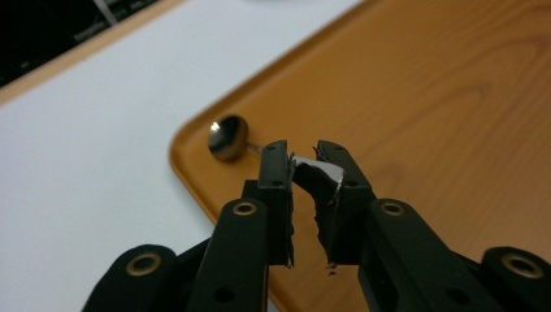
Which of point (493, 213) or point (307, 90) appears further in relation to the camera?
point (307, 90)

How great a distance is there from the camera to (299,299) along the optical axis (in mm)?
148

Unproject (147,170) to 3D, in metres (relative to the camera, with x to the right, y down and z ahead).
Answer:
(-0.102, 0.012, 0.226)

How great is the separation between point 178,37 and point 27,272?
277mm

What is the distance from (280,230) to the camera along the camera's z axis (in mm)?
81

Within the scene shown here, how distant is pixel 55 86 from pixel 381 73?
0.368 metres

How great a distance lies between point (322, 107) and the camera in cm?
22.6

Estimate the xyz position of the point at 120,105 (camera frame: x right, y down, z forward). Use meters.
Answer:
(-0.158, -0.051, 0.287)

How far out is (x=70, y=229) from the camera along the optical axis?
208 millimetres

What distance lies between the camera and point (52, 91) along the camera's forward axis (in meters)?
0.330

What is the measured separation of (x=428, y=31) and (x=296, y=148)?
0.171 meters

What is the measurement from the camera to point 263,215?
2.80 inches

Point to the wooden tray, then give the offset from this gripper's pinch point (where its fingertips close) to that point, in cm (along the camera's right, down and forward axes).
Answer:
[456,98], offset (12.4, -4.9, 9.4)

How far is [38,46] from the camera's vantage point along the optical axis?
1425 millimetres

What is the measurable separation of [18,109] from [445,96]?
437 millimetres

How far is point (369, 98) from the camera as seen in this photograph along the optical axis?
22.2 cm

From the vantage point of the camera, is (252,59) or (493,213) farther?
(252,59)

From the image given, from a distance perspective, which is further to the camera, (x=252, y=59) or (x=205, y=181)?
(x=252, y=59)

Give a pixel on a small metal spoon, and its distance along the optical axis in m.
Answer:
[230, 138], 0.204 m
